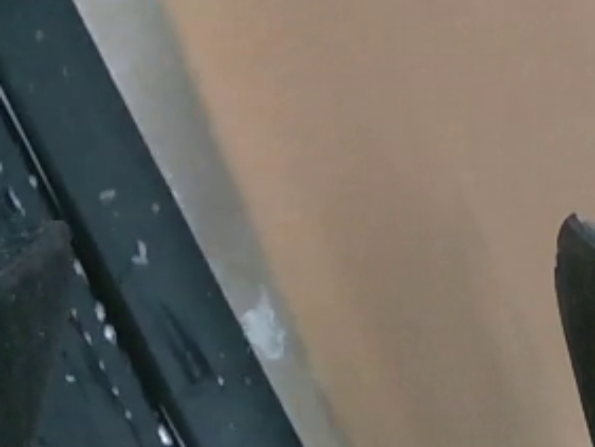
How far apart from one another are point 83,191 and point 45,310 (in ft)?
0.564

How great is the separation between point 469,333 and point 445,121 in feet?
0.147

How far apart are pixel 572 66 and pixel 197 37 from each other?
0.092 m

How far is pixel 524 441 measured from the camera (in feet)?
0.569

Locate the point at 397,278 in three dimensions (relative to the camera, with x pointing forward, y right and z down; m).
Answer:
(0.170, 0.020, 0.011)

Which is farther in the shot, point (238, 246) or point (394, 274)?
point (238, 246)

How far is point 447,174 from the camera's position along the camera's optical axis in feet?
0.581

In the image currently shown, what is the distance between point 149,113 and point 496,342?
17.3cm

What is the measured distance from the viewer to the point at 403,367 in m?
0.168

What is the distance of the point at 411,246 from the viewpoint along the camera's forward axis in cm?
17.2

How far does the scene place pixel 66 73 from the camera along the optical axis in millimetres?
304

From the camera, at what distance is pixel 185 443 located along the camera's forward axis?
31.2 cm

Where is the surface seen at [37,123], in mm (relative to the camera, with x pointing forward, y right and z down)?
(303, -95, -37)

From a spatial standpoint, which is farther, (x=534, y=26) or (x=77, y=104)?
(x=77, y=104)

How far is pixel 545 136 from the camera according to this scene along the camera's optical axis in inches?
7.43

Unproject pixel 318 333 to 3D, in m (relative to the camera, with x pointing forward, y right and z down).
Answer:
(0.164, 0.004, 0.021)

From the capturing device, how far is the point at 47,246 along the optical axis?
0.140 metres

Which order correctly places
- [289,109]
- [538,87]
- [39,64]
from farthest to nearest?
[39,64] > [538,87] > [289,109]

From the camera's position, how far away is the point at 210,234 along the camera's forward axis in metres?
0.307

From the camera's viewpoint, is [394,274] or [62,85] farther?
[62,85]

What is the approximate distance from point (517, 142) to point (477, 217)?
0.070 feet

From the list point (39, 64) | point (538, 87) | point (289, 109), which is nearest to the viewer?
point (289, 109)

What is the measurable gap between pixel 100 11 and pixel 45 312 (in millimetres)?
188
